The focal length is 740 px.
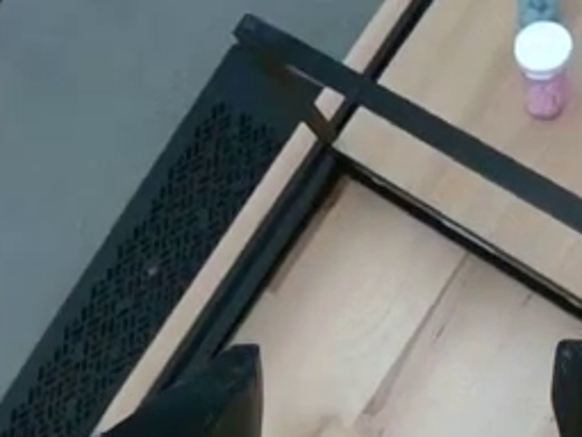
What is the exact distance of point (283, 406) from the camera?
0.444 metres

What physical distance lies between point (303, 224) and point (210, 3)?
1238mm

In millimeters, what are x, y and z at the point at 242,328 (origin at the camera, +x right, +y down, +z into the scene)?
(-30, 70, 467)

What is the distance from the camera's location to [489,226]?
38.8cm

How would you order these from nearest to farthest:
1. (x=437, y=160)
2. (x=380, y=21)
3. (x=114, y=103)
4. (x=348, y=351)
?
(x=437, y=160) → (x=348, y=351) → (x=380, y=21) → (x=114, y=103)

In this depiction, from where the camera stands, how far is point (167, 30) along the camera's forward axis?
1621mm

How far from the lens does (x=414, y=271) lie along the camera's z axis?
17.36 inches

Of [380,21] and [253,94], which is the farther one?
[253,94]

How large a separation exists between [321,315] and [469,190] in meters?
0.121

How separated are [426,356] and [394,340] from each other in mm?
21

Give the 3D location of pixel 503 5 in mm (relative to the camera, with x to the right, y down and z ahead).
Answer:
(123, -123, 423)

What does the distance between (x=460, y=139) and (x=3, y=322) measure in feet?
4.775

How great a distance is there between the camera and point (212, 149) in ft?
2.723

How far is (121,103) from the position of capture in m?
1.607

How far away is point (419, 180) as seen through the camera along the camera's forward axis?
40.8 cm

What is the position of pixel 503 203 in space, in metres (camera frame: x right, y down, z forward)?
(0.114, -0.008, 0.389)

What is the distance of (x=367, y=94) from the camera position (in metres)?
0.284

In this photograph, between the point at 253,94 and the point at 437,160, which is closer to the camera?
the point at 437,160

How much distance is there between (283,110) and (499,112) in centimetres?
43.4

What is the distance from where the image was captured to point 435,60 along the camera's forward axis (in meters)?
0.427

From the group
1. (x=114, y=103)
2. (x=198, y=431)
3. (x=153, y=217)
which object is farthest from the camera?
(x=114, y=103)

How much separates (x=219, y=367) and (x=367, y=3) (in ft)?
4.799
